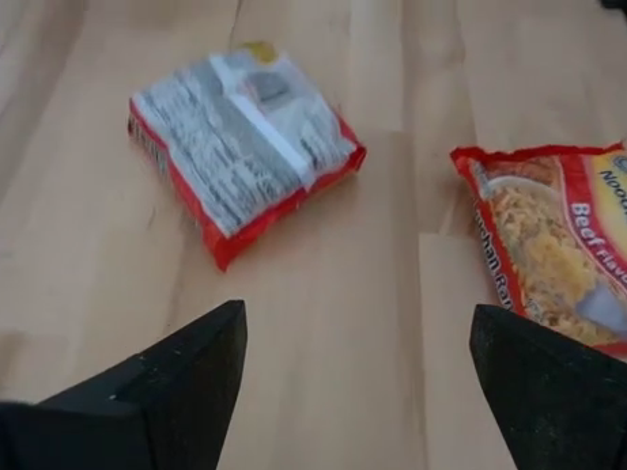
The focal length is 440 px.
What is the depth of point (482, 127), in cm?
31.2
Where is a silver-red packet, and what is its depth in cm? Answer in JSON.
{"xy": [244, 129], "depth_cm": 25.1}
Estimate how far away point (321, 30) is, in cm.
34.7
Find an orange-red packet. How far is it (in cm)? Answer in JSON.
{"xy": [595, 254], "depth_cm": 22.5}
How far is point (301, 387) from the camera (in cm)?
22.1
